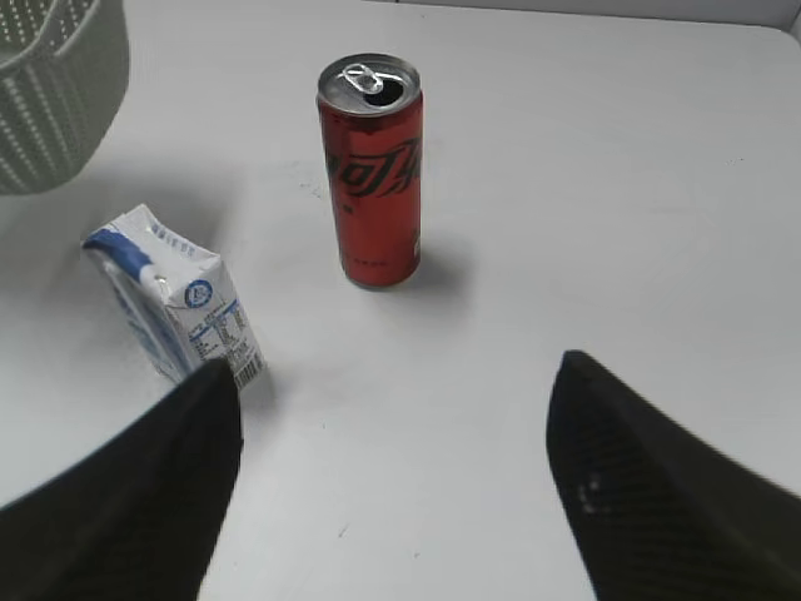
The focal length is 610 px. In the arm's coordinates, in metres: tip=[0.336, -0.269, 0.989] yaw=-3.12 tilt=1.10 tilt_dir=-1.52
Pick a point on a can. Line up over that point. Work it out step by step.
Can: at (368, 93)
Where the gripper would land: below the image
Offset right in the image: about -0.015 m
Offset up in the image: about 0.204 m
Image right, in the arm's axes = (cos(yaw), sin(yaw)) = (cos(-3.12), sin(-3.12)) = (-1.000, -0.022)
Image up, in the arm's axes = (-sin(yaw), cos(yaw)) = (0.022, -1.000)
Move = offset right * image right + offset up * image up = -0.015 * (-1.000, -0.022) + 0.204 * (0.022, -1.000) = (0.019, -0.204) m
Target = tip + move = (0.336, -0.269) + (0.019, -0.204) = (0.355, -0.473) m
Length of the move = sqrt(0.019^2 + (-0.204)^2) = 0.205 m
Lined up before the move (within 0.02 m)? 0.205 >= 0.02, so no
